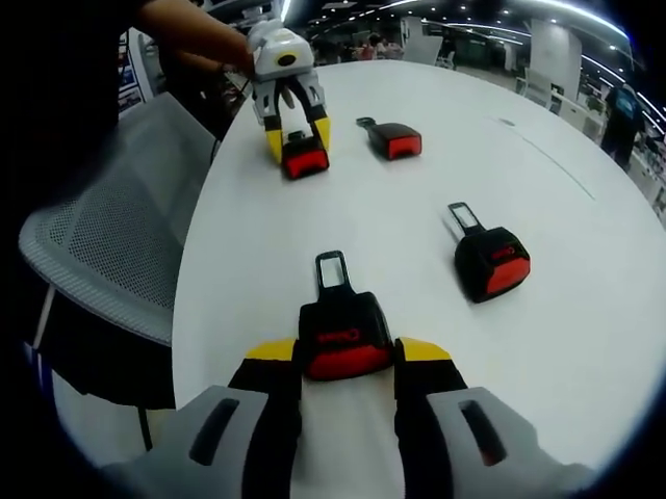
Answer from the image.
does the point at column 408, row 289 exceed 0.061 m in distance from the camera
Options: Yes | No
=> Yes
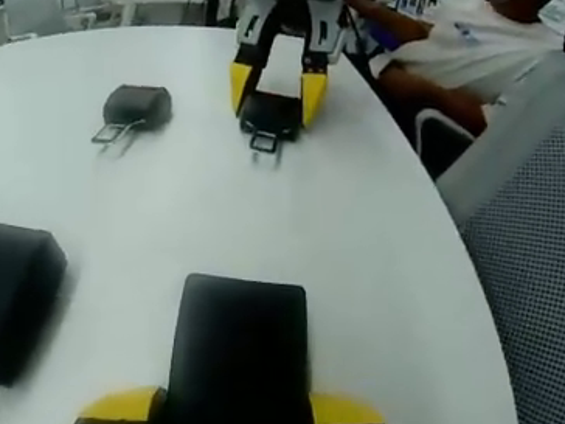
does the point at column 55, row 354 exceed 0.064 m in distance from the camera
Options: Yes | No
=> Yes
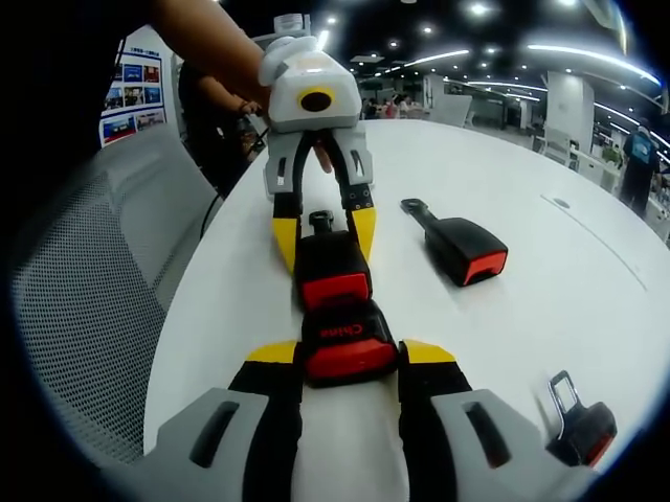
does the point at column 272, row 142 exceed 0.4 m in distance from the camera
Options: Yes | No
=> No
